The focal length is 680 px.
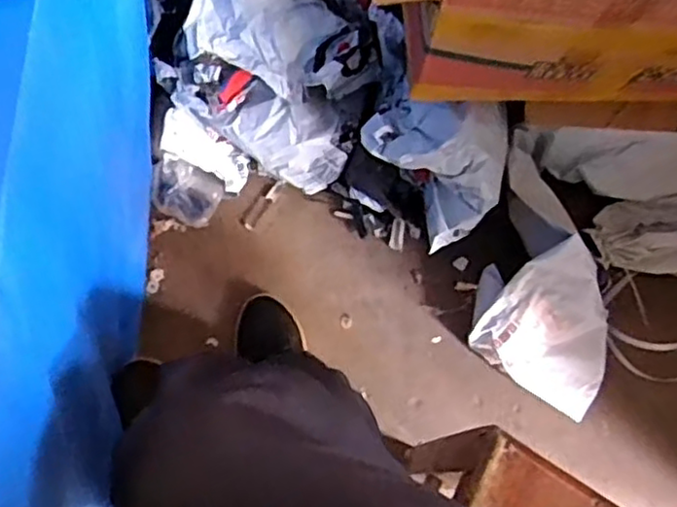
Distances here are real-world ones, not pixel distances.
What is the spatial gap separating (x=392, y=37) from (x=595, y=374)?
560 mm

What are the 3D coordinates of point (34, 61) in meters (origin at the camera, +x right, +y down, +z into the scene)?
(-0.201, -0.128, 0.439)

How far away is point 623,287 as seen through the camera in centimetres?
99.9

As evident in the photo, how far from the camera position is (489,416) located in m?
0.994

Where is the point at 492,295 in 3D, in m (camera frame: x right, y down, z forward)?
(0.228, 0.059, 1.011)

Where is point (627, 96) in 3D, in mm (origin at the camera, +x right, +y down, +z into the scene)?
(347, -190, 796)

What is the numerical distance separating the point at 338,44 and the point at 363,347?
0.440 meters

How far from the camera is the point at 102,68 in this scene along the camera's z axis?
24.86 inches

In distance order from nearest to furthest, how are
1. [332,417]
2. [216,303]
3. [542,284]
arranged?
[332,417] → [542,284] → [216,303]

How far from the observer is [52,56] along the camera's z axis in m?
0.475

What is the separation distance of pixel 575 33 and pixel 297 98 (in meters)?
0.424

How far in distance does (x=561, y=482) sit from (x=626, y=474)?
471 mm

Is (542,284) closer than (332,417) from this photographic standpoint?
No

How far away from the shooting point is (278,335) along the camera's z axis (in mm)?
963

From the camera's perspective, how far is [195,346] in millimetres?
989

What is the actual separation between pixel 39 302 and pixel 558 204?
715 mm

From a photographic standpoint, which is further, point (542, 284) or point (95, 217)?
point (542, 284)

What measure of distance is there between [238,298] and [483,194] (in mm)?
387

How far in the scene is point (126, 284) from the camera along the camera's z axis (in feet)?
2.768

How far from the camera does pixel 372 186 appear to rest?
1.015m

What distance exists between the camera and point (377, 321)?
1.019m

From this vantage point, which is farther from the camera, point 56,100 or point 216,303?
point 216,303

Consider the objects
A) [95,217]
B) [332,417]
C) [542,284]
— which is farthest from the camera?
[542,284]
